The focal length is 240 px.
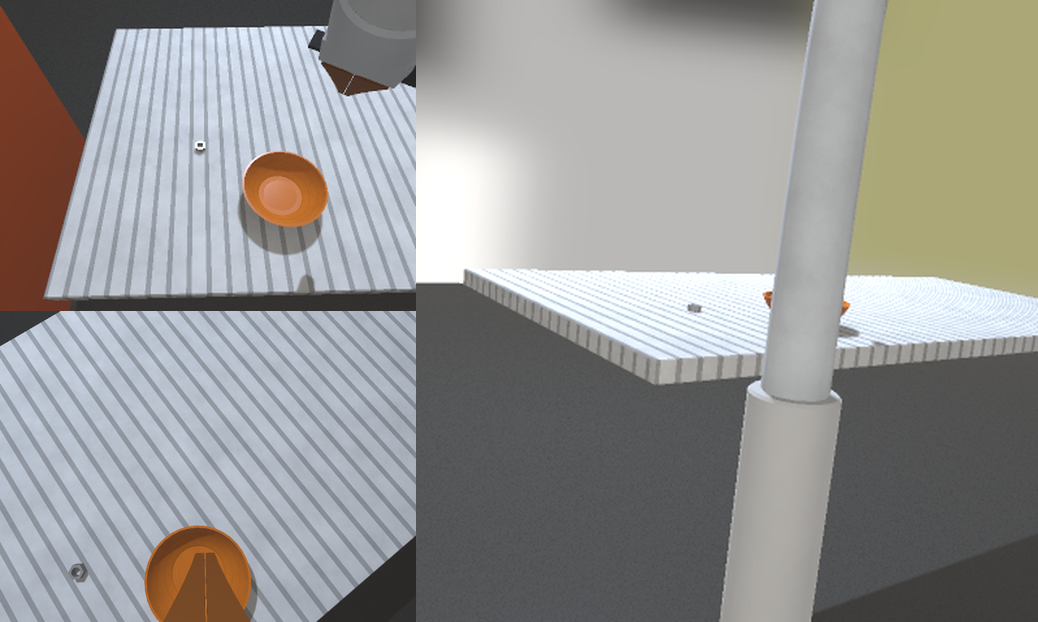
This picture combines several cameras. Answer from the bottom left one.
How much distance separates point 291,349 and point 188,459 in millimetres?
265

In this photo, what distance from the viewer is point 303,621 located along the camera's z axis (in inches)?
13.32

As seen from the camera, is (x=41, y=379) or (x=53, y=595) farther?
(x=41, y=379)

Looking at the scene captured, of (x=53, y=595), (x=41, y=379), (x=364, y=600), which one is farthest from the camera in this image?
(x=364, y=600)

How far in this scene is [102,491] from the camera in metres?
0.368

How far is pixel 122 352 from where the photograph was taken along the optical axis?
412 mm

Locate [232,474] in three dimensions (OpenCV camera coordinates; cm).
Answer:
(3.8, 1.3, 37.6)

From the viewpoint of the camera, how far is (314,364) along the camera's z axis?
16.22 inches

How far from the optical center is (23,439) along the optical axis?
1.254 ft

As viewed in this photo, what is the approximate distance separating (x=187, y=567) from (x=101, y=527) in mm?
143

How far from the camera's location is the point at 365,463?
1.250 feet

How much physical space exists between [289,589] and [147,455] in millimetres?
293

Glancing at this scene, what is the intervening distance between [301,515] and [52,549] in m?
0.379

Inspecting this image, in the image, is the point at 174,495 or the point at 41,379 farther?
the point at 41,379

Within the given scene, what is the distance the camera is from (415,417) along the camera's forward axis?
0.396 m

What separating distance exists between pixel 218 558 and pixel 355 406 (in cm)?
33.3

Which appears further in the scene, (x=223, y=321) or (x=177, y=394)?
(x=223, y=321)

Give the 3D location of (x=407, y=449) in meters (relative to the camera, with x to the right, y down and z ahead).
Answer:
(0.322, -0.028, 0.386)

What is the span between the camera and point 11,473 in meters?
0.372

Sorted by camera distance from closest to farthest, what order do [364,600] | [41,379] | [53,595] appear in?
[53,595] < [41,379] < [364,600]

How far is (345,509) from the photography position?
367 millimetres

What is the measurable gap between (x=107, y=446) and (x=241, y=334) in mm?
303

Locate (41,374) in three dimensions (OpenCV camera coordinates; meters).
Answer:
(-0.284, -0.158, 0.403)
